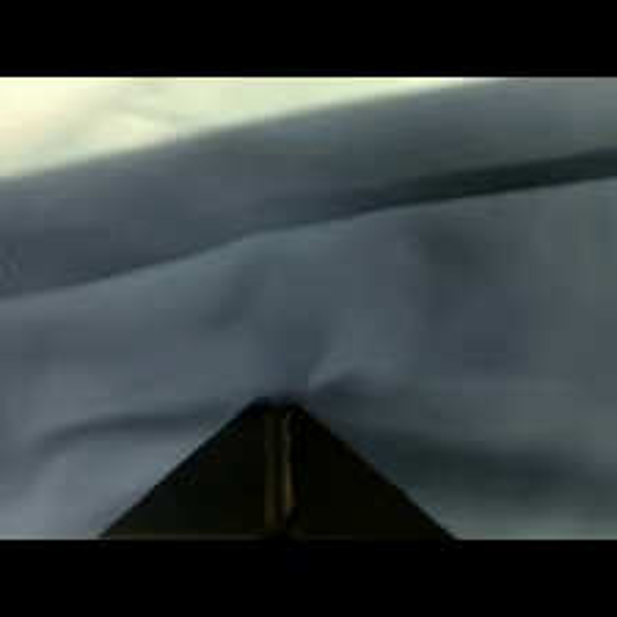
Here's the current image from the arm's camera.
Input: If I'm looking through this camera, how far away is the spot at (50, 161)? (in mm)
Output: It's about 185 millimeters away.
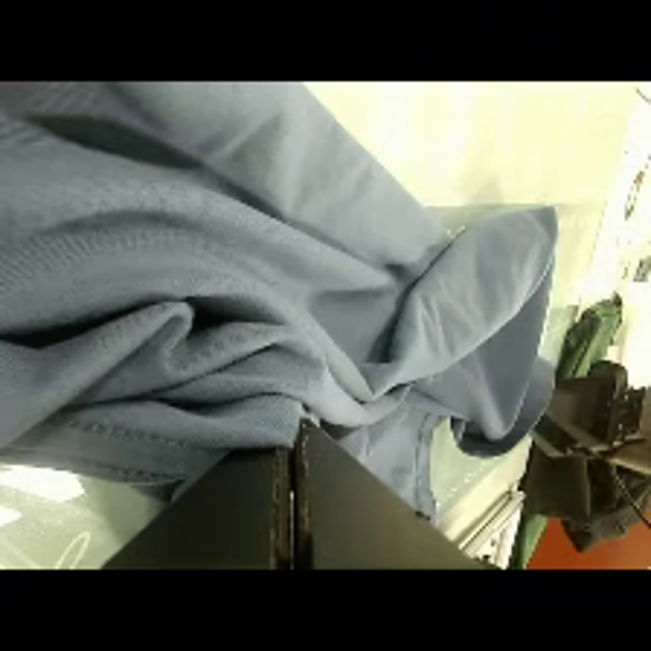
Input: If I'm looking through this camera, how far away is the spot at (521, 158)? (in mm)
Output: It's about 488 millimeters away.
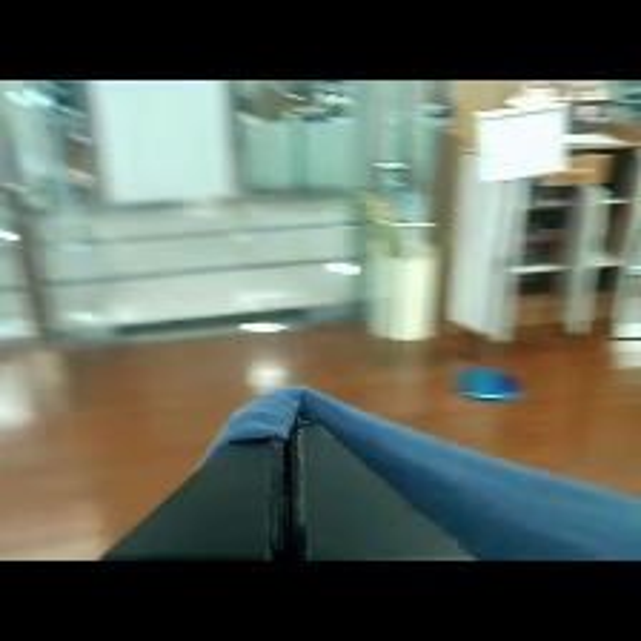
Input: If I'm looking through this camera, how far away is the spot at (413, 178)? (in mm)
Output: It's about 2936 millimeters away.
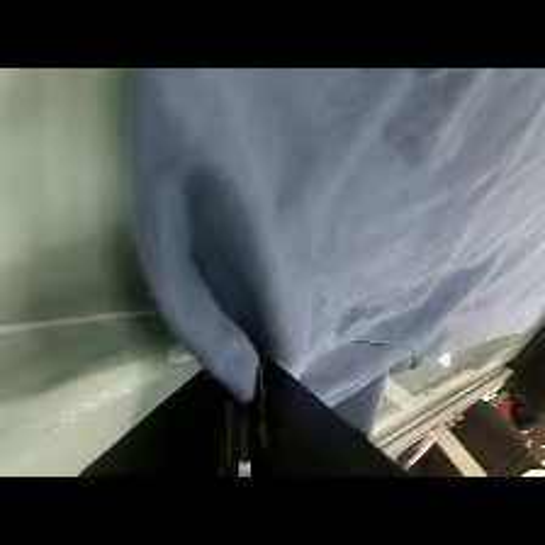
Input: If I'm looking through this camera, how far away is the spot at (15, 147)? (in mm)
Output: It's about 88 millimeters away.
